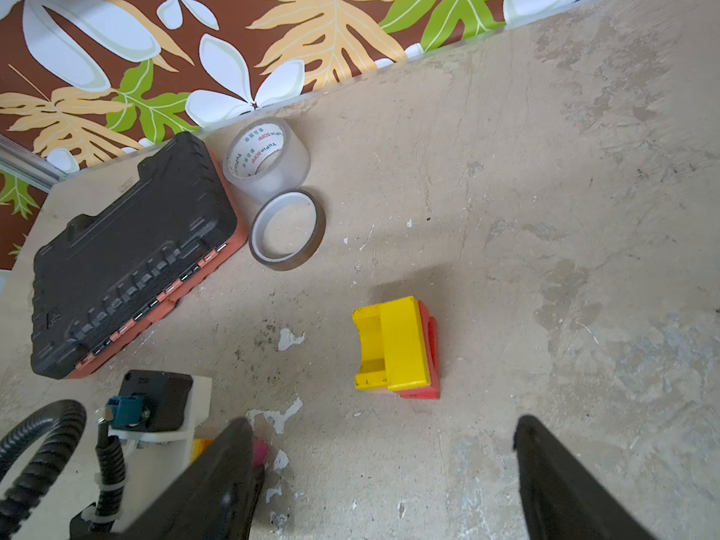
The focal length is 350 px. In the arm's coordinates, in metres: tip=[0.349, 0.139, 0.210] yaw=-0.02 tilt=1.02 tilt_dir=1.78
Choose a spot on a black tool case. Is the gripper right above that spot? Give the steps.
Black tool case: pixel (121, 254)
Going straight down, the gripper lands at: (471, 444)
Gap right in the picture: about -0.365 m
Gap up in the picture: about 0.183 m
Picture right, in the arm's axes = (cos(yaw), sin(yaw)) = (cos(-0.02), sin(-0.02)) = (1.000, -0.020)
Picture up, in the arm's axes = (-sin(yaw), cos(yaw)) = (0.020, 1.000)
Move = gap right * picture right + gap up * picture up = -0.365 * (1.000, -0.020) + 0.183 * (0.020, 1.000) = (-0.361, 0.190) m
Goal = tip + move = (0.349, 0.139) + (-0.361, 0.190) = (-0.012, 0.329) m
Length of the move = sqrt((-0.361)^2 + 0.190^2) = 0.408 m
Lined up (within 0.02 m)? 0.408 >= 0.02, so no
